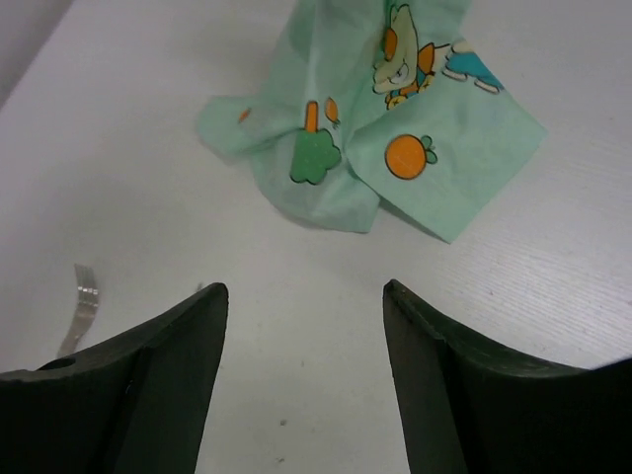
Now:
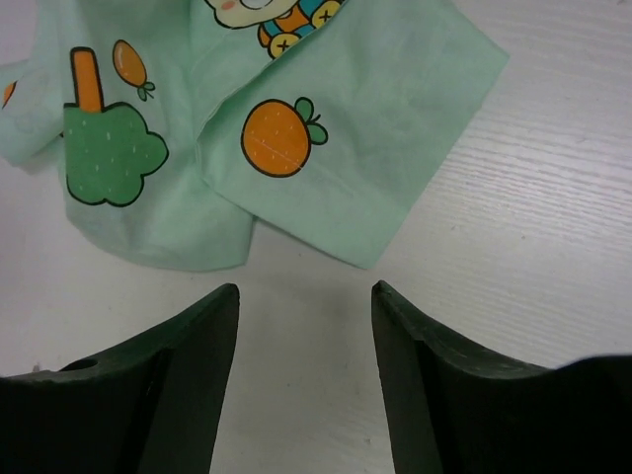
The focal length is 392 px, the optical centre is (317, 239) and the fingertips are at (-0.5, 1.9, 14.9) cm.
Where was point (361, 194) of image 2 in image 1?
[452, 196]
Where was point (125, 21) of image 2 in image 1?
[335, 85]
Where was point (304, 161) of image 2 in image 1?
[420, 172]
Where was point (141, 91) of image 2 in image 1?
[333, 124]
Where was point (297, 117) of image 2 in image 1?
[421, 146]
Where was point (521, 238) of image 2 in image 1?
[545, 237]
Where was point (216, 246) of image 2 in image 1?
[357, 217]
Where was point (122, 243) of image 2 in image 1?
[307, 206]
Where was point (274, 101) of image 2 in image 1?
[409, 135]
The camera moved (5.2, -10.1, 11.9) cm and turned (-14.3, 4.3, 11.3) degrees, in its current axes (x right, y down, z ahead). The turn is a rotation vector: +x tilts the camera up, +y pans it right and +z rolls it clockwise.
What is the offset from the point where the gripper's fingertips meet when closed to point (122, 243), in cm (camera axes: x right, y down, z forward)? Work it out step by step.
Same point in image 1: (307, 206)
Lens distortion: small
Corrected for the turn = (307, 206) rotated by (14.3, -4.3, -11.3) degrees = (259, 109)
Parallax in x = 259 − 122 = 137 px
Pixels from centre = 259 − 317 = -58 px
Depth = (focal length × move right − pixels from centre × move ahead) ÷ parallax = (392 × 5.2 − (-58) × 11.9) ÷ 137 = (2038.4 − (-690.2)) ÷ 137 = 2728.6 ÷ 137 = 19.9 cm
Right of the camera = (x − centre x) × depth ÷ focal length = (122 − 317) × 19.9 ÷ 392 = -9.9 cm
Down from the camera = (y − centre y) × depth ÷ focal length = (243 − 239) × 19.9 ÷ 392 = 0.2 cm
Offset = (right, down, depth) − fingertips = (-9.9, 0.2, 19.9) − (-0.5, 1.9, 14.9) = (-9.4, -1.7, 5.0) cm
If I closed now, would that point be between the fingertips? no
